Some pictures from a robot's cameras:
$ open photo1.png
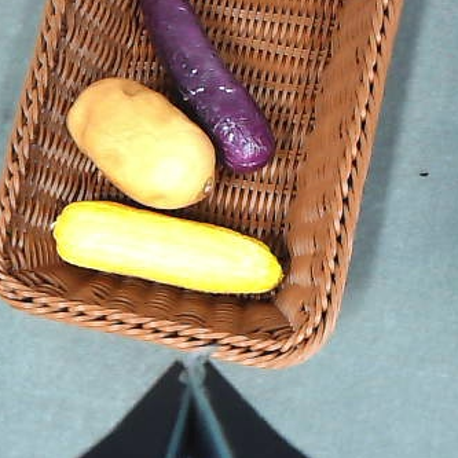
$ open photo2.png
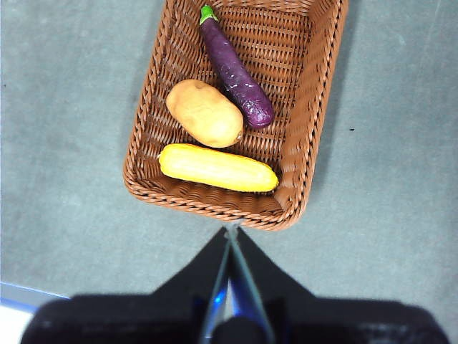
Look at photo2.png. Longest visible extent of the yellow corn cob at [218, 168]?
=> 13.2 cm
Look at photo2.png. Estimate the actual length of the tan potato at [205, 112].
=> 9.0 cm
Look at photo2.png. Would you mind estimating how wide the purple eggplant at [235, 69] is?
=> 3.0 cm
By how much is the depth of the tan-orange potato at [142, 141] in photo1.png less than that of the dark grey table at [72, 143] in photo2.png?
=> 9.1 cm
